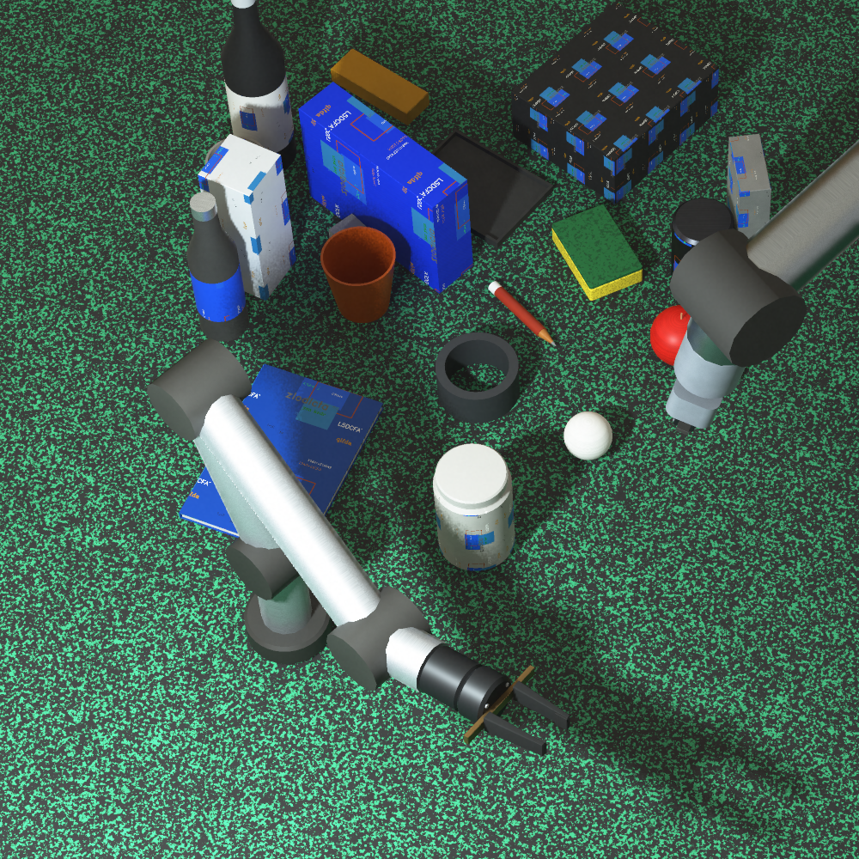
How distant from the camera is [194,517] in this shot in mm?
3531

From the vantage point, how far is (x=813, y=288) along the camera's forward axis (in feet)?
12.091

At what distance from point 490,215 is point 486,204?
0.69 inches

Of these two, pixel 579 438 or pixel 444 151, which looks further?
pixel 444 151

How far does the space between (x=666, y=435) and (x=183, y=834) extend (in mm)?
745

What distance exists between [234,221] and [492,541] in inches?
20.26

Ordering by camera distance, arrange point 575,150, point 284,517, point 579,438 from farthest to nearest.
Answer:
1. point 575,150
2. point 579,438
3. point 284,517

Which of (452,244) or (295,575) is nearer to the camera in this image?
(295,575)

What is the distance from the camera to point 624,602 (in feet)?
11.307

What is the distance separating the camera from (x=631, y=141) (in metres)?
3.719

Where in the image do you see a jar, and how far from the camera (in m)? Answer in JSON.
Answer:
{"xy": [474, 507], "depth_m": 3.372}

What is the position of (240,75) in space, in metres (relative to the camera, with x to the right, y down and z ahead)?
(-0.228, -0.429, 3.681)

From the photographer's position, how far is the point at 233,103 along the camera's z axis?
12.264 feet

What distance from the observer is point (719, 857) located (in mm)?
3258

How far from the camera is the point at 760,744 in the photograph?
3334 millimetres

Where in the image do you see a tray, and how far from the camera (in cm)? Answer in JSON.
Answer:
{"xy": [492, 187], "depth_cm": 379.8}

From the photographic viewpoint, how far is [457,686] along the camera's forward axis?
120.41 inches

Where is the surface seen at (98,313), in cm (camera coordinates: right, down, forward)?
(-40.5, -14.2, 372.3)

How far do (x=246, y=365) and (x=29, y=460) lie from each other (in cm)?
28.5
